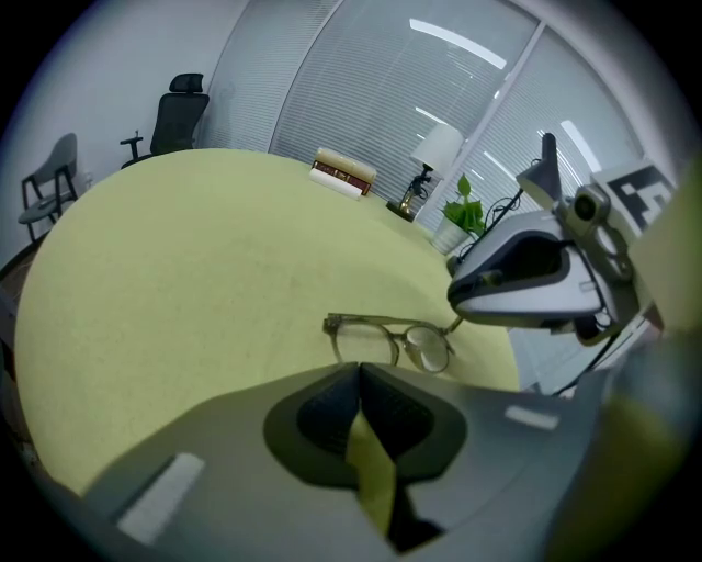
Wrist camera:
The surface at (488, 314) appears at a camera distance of 9 cm.
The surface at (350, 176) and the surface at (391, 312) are 54 cm apart.
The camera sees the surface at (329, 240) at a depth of 23 cm.
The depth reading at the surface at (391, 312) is 18 cm.
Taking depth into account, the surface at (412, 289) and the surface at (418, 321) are 6 cm apart.
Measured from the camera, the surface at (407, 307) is 20 cm away.
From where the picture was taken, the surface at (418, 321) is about 18 cm away.
